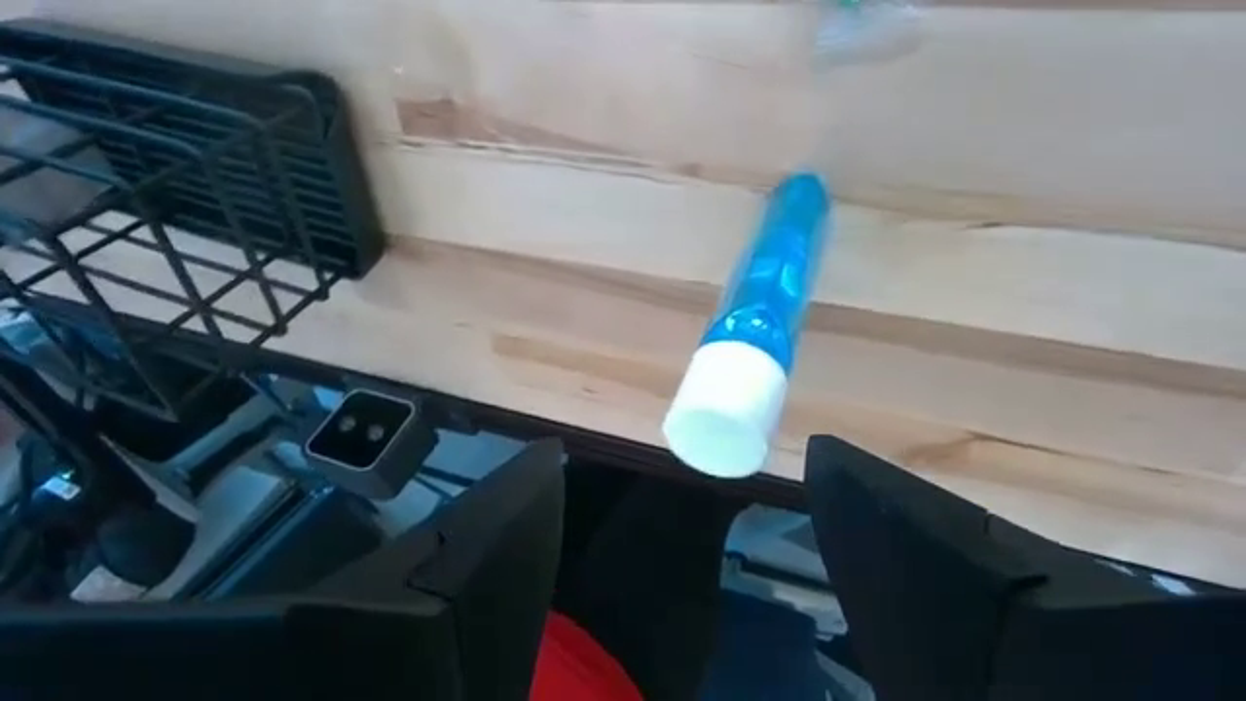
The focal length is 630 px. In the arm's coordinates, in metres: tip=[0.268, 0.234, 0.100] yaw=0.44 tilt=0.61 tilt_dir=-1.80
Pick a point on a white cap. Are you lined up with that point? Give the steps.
White cap: at (727, 407)
Spot straight below the gripper: (711, 423)
Error right in the picture: about 0.002 m
Error up in the picture: about 0.005 m
Picture right, in the arm's axes = (cos(yaw), sin(yaw)) = (cos(0.44), sin(0.44)) = (0.905, 0.426)
Picture up, in the arm's axes = (-sin(yaw), cos(yaw)) = (-0.426, 0.905)
Move = error right * picture right + error up * picture up = 0.002 * (0.905, 0.426) + 0.005 * (-0.426, 0.905) = (0.000, 0.005) m
Goal = tip + move = (0.268, 0.234) + (0.000, 0.005) = (0.268, 0.239) m
Distance to move = sqrt(0.000^2 + 0.005^2) = 0.005 m
Lined up (within 0.02 m)? 0.005 < 0.02, so yes
